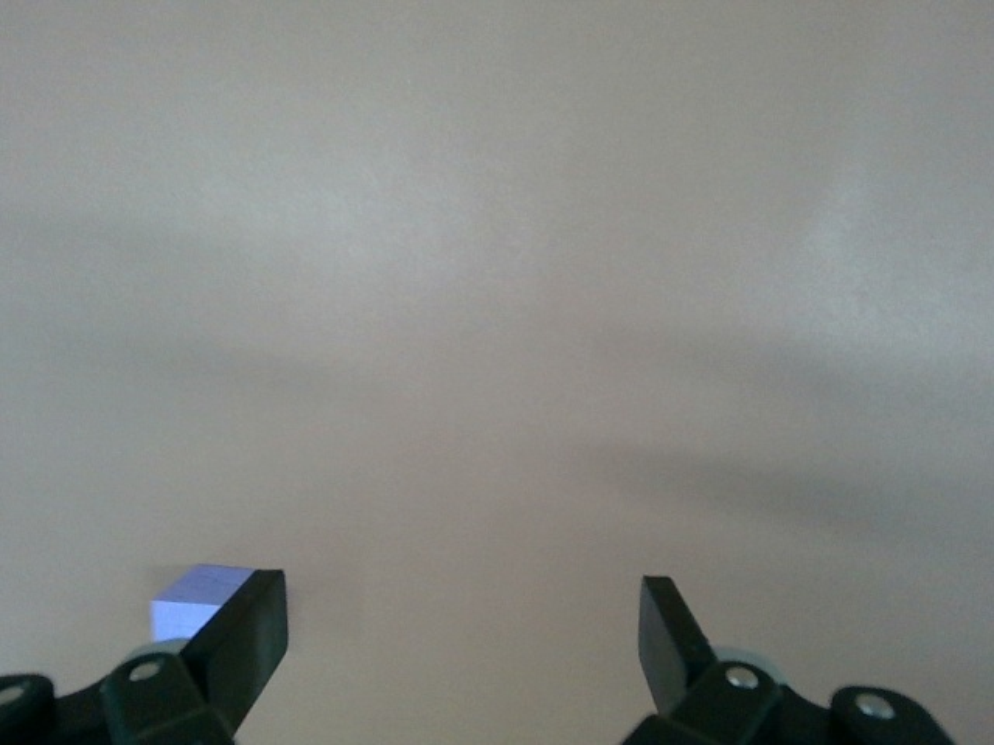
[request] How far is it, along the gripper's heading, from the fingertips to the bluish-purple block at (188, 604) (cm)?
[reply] ~29cm
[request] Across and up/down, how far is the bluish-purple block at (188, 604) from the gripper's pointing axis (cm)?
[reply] left by 23cm, down by 14cm
